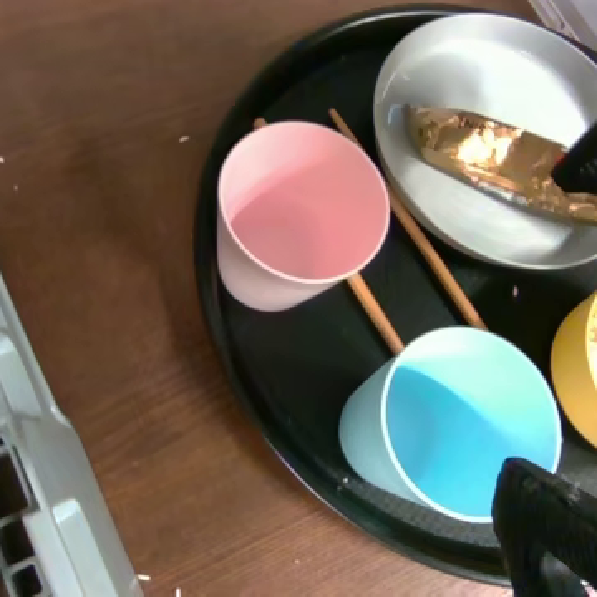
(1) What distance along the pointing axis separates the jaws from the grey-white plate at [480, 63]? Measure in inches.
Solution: Around 13.4 in.
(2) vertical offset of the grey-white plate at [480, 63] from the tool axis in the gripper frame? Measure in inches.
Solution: 2.2 in up.
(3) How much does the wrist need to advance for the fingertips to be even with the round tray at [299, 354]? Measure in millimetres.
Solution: Around 186 mm.
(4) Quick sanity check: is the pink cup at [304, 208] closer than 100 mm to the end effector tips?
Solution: Nope.
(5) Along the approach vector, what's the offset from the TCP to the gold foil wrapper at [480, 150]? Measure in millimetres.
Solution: Around 262 mm.
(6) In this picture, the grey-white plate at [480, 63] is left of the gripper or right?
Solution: Right.
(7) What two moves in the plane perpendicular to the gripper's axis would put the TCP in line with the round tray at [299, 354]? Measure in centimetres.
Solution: 3.5 cm to the right, then 8.7 cm down.
